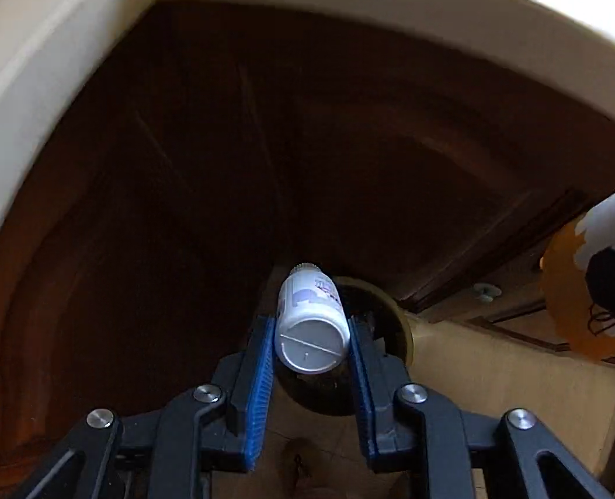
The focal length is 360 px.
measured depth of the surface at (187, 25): 18.8 centimeters.
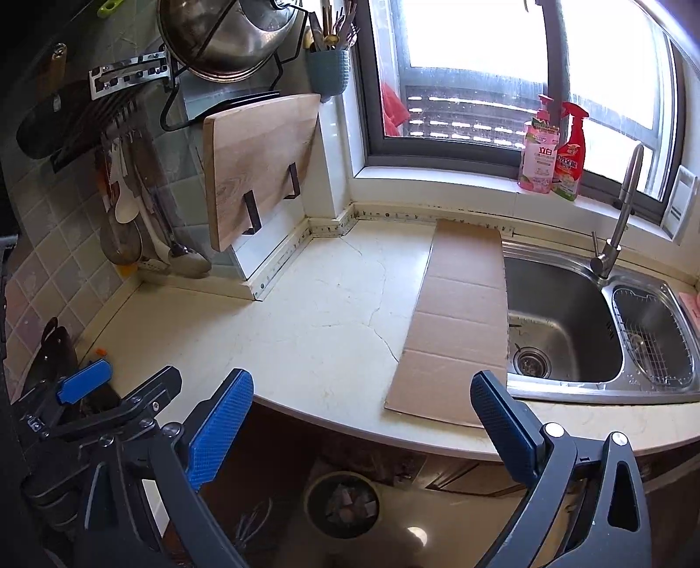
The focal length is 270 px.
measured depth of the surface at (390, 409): 37.5 centimeters.
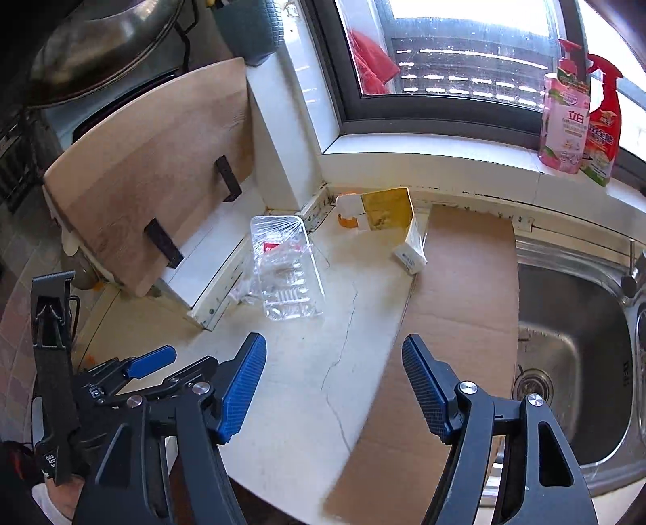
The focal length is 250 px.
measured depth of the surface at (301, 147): 47.4 centimeters.
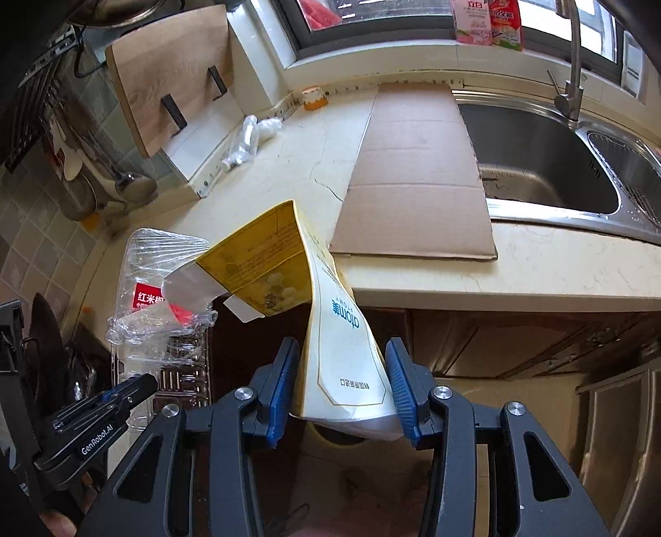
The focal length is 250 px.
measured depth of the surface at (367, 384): 9.2 centimeters.
